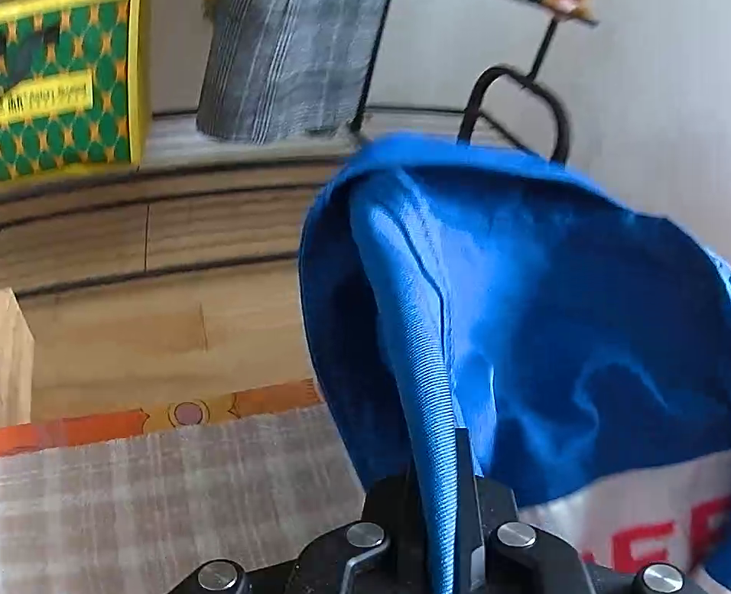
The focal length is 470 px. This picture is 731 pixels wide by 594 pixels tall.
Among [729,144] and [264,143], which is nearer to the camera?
[264,143]

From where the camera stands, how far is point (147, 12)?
1.691 feet

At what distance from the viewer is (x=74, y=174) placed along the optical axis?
55.6cm

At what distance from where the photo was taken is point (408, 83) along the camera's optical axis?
111.6 cm

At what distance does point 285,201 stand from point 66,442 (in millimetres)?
823

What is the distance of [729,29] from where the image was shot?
0.679 meters

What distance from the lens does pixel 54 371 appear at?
0.614 metres

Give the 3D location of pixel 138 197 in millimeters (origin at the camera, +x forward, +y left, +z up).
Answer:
(929, 498, 217)

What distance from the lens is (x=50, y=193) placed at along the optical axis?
558 mm

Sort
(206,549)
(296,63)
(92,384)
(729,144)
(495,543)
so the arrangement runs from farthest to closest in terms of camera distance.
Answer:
1. (729,144)
2. (92,384)
3. (296,63)
4. (206,549)
5. (495,543)

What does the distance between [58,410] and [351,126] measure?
67.5 centimetres

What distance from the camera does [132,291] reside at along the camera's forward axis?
75.9 cm

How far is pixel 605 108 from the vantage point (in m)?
1.067

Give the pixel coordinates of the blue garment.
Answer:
(535, 329)

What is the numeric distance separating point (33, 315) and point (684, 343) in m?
0.883

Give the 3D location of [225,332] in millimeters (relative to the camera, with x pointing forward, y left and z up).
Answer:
(735, 226, -55)

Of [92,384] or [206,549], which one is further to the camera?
[92,384]

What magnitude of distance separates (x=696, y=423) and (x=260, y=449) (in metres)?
0.235
